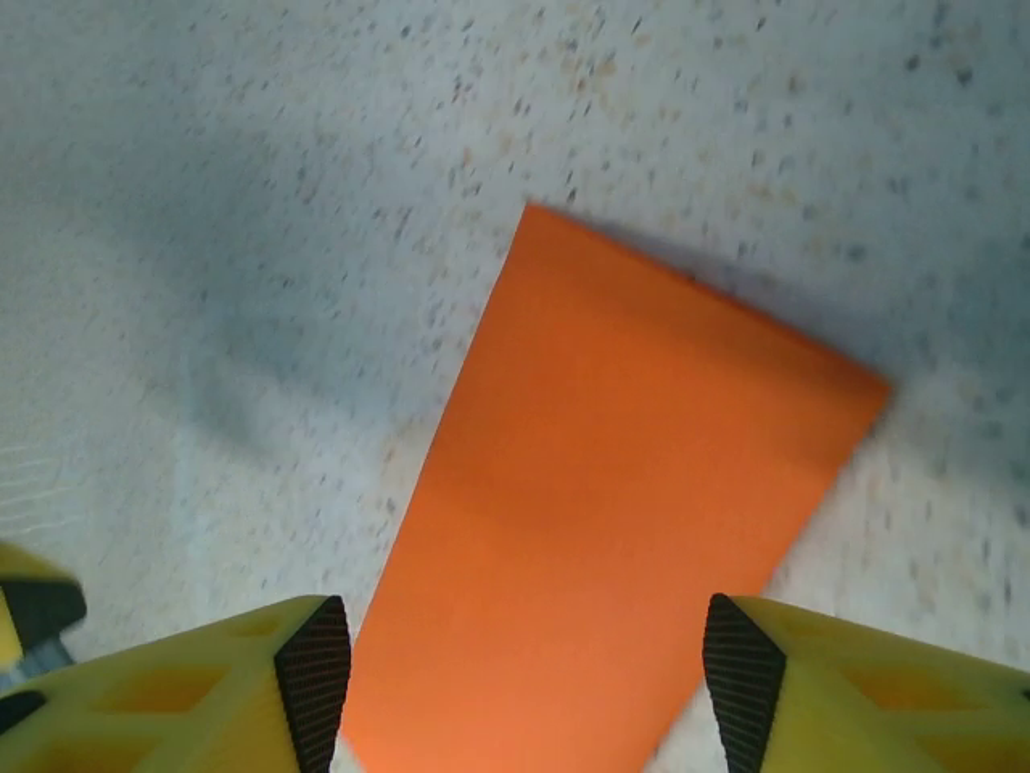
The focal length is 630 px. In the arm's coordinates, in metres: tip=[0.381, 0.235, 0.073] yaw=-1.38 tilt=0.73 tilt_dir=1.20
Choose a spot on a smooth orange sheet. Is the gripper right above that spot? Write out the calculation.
Smooth orange sheet: at (641, 438)
Where the gripper would land: (692, 524)
Gap right in the picture ≈ -0.013 m
Gap up in the picture ≈ 0.019 m
Picture right, in the arm's axes = (cos(yaw), sin(yaw)) = (cos(-1.38), sin(-1.38)) = (0.190, -0.982)
Picture up, in the arm's axes = (-sin(yaw), cos(yaw)) = (0.982, 0.190)
Move = gap right × picture right + gap up × picture up = -0.013 × (0.190, -0.982) + 0.019 × (0.982, 0.190) = (0.016, 0.016) m
Goal = tip + move = (0.381, 0.235) + (0.016, 0.016) = (0.397, 0.251) m
Distance to move = √(0.016² + 0.016²) = 0.023 m
Lined up (within 0.02 m)? 0.023 ≥ 0.02, so no
